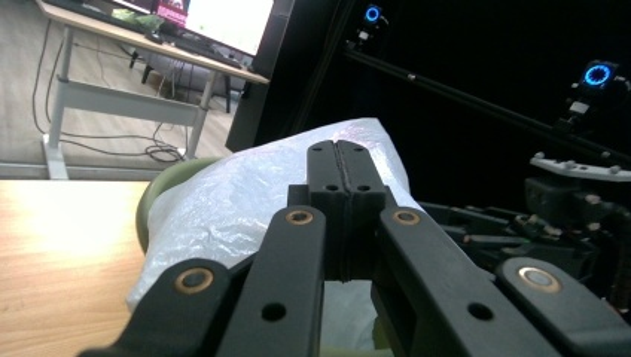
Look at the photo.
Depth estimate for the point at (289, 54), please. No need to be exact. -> Maybe 170 centimetres.
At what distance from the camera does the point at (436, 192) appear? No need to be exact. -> 134 centimetres or so.
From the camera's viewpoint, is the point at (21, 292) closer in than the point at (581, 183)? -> No.
